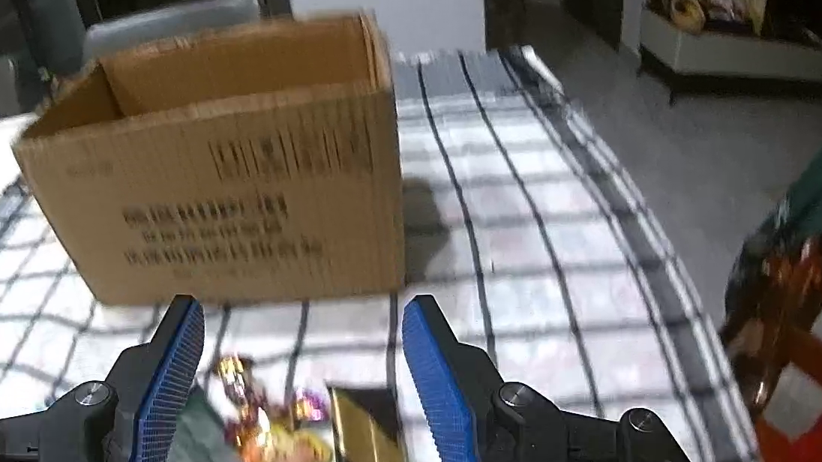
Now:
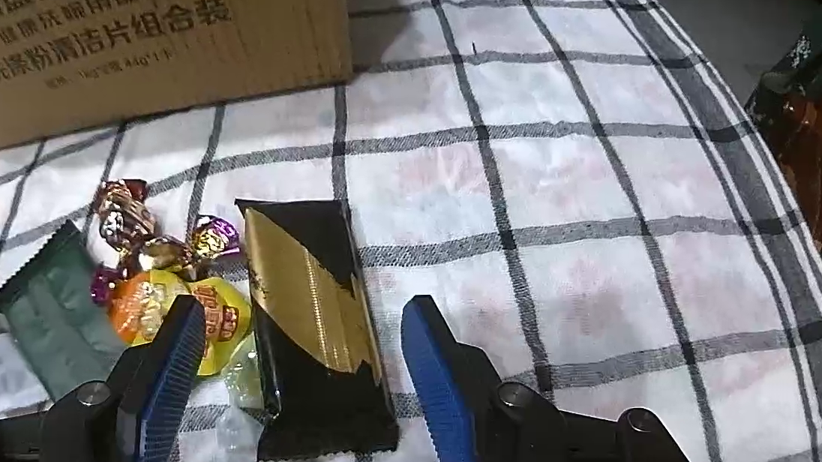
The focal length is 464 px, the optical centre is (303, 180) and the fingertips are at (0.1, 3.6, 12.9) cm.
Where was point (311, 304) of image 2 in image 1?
[371, 448]
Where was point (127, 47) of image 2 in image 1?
[245, 262]
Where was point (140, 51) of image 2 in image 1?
[254, 266]
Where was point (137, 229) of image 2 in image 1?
[254, 396]
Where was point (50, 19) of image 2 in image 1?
[188, 234]
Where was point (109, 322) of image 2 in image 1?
[239, 457]
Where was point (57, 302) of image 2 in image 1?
[191, 438]
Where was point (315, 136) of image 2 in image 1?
[375, 335]
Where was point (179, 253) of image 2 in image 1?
[285, 415]
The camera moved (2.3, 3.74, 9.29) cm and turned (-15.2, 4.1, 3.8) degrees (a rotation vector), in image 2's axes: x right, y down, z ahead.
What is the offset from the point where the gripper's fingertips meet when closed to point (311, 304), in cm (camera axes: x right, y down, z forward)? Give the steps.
In image 1: (371, 448)
Lens distortion: too large to triangulate
Estimated depth ≈ 13.6 cm
Right of the camera = (x − centre x) × depth / focal length = (311 − 303) × 13.6 / 464 = 0.2 cm
Down from the camera = (y − centre y) × depth / focal length = (304 − 180) × 13.6 / 464 = 3.6 cm
Offset = (right, down, depth) − fingertips = (0.2, 3.6, 13.6) − (0.1, 3.6, 12.9) = (0.1, 0.0, 0.7) cm
Would closing now pinch that exact spot? maybe
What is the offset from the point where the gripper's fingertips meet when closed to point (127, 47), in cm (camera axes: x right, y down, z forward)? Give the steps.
In image 1: (245, 262)
Lens distortion: too large to triangulate
Estimated depth ≈ 19.2 cm
Right of the camera ≈ -7.9 cm
Down from the camera ≈ -6.0 cm
Offset = (right, down, depth) − fingertips = (-7.9, -6.0, 19.2) − (0.1, 3.6, 12.9) = (-8.0, -9.6, 6.3) cm
Would closing now pinch that exact spot? no
